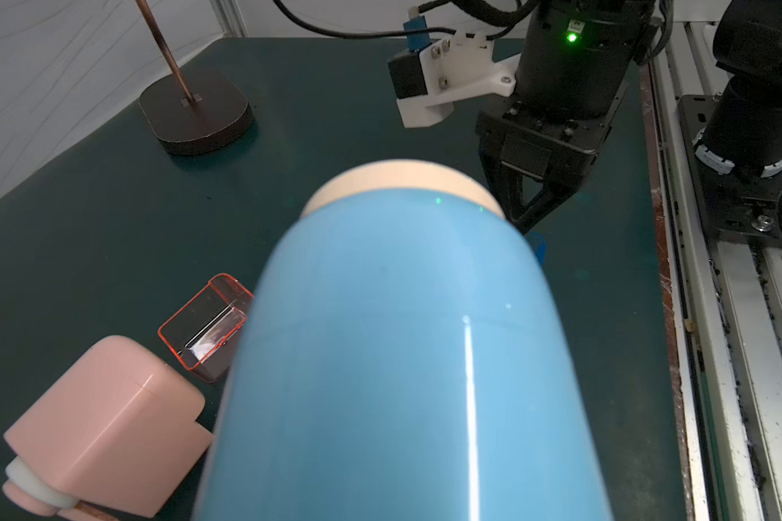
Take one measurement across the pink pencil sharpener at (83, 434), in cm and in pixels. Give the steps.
True span ≈ 8.2 cm
Endpoints: (43, 394), (158, 509)
Span in pixels = √((158 - 43)² + (509 - 394)²) = 163 px
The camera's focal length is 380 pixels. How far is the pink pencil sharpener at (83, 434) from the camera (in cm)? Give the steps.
Depth = focal length × true span / span in pixels = 380 × 8.2 / 163 = 19.1 cm
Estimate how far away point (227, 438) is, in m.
0.064
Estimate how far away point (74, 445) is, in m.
0.175
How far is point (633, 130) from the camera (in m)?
0.397
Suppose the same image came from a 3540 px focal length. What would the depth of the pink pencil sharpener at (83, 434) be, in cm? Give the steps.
Depth = focal length × true span / span in pixels = 3540 × 8.2 / 163 = 178.1 cm
